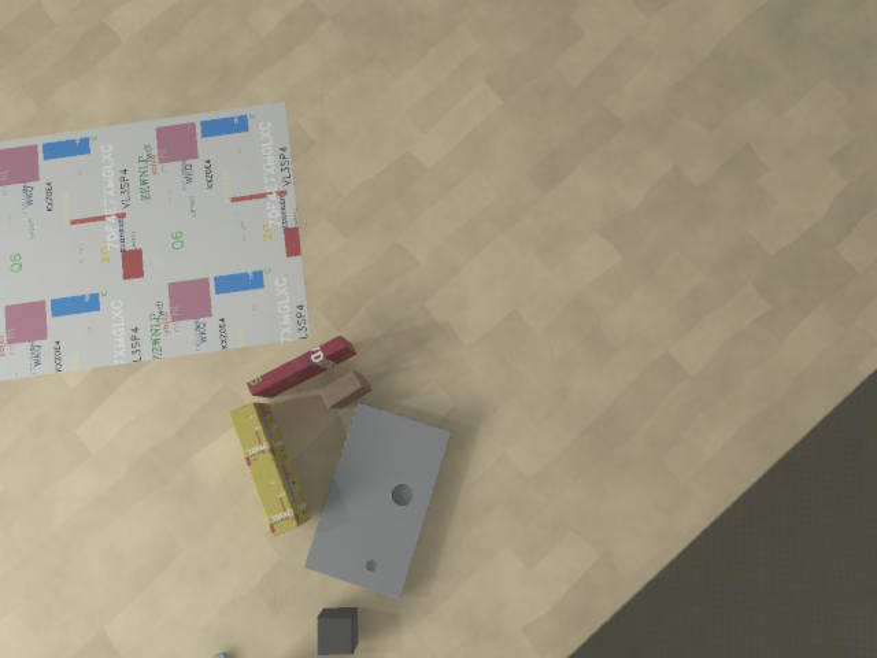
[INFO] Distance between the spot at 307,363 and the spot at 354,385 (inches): 1.5
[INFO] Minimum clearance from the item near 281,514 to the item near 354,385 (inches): 2.0
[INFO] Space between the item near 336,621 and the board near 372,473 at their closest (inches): 0.7
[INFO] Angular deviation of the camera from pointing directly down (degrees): 8
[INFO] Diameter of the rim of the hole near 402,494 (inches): 0.7
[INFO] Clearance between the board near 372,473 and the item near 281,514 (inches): 0.3
